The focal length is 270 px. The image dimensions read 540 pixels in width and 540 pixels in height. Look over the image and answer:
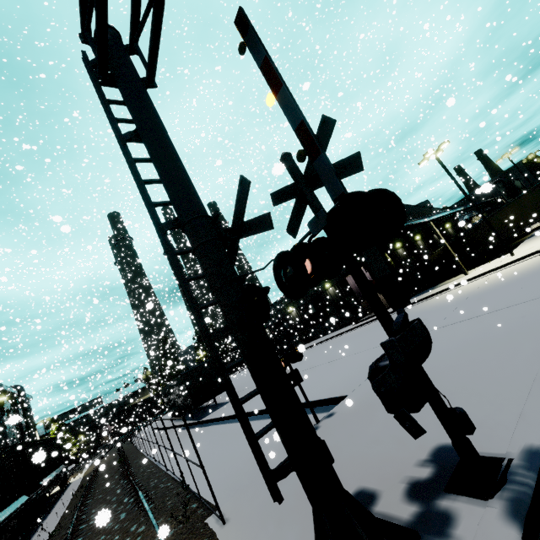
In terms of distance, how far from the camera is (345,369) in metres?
12.1

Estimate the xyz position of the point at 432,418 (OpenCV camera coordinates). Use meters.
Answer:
(3.00, 2.75, 4.99)

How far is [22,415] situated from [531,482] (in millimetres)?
71450

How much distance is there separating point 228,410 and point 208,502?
39.4ft

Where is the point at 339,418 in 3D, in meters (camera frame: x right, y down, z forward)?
(1.87, 3.97, 7.25)

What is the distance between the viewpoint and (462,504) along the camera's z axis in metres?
3.06

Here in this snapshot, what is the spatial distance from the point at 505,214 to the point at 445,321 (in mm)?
20854

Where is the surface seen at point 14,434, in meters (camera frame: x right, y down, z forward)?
(-40.44, 26.00, 42.78)

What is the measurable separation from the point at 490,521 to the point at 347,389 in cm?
678

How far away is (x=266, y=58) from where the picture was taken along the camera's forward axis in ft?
13.8

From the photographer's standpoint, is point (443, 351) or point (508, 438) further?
point (443, 351)

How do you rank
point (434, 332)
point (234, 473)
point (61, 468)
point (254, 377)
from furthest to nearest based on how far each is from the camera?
point (61, 468)
point (434, 332)
point (234, 473)
point (254, 377)

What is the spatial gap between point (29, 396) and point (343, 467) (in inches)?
2858

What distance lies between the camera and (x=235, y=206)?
4.15 m

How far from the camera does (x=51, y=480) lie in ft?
56.3

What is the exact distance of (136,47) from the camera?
5070mm

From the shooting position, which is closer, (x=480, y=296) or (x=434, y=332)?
(x=434, y=332)

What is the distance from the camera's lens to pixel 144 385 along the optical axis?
2719 inches

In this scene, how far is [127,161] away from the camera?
4648mm

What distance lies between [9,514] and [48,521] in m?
4.10

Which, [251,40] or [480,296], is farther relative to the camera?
[480,296]

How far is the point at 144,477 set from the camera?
472 inches

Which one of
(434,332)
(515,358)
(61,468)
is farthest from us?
(61,468)
